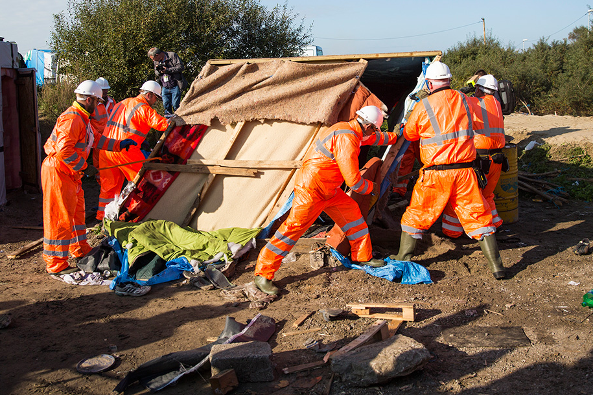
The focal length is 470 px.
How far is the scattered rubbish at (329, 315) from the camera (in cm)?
402.7
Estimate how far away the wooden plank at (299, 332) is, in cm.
387.1
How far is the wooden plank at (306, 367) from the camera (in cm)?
333.2
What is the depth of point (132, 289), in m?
4.94
